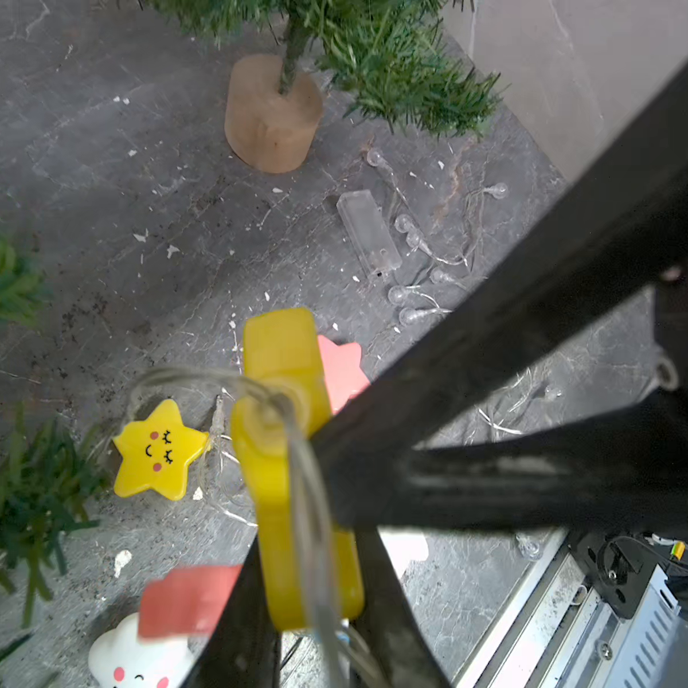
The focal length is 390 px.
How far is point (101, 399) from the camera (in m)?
0.250
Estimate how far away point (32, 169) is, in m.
0.286
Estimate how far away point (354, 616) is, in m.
0.066
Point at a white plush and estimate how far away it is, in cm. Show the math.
Position in the image: (153, 663)
Edge pixels: (90, 650), (188, 650)
Apparent span = 188 - 90 = 98 px
Real span ~ 5.1 cm
Distance = focal length * real span / apparent span = 390 * 5.1 / 98 = 20.3 cm
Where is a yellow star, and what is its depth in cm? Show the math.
Position in the image: (156, 442)
Edge pixels: (116, 445), (203, 452)
Apparent span = sqrt((203 - 116)**2 + (452 - 445)**2) = 87 px
Real span ~ 5.3 cm
Distance = focal length * real span / apparent span = 390 * 5.3 / 87 = 23.8 cm
